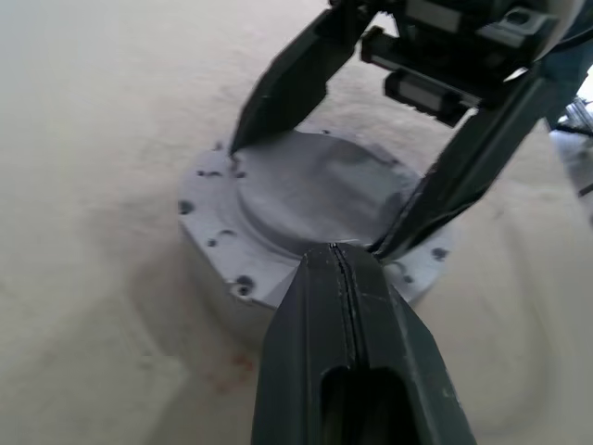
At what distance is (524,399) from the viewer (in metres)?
0.124

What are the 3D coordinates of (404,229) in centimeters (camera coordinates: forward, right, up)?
(10.9, 3.2, -0.2)

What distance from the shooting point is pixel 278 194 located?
5.01 inches

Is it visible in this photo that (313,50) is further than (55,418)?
Yes

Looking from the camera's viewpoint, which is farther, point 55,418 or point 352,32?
point 352,32

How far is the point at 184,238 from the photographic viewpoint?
0.416 ft

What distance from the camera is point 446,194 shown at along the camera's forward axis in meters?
0.105

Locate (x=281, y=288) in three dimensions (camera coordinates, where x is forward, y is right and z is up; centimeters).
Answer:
(10.5, -0.5, -1.9)

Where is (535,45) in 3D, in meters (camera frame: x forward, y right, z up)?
(0.104, 0.070, 0.052)

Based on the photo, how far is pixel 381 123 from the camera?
22.4 cm

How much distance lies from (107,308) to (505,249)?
6.61 inches

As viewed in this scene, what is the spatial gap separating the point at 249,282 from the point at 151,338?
4.1cm

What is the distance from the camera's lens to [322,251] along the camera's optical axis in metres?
0.087

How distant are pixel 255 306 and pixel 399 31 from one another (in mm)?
113

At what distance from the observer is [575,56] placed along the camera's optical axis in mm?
108

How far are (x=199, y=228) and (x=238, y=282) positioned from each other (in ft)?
0.081

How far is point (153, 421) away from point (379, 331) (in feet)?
0.266

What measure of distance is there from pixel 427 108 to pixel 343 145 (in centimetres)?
3.5

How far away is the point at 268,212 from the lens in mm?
119

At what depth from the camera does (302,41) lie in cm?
14.3
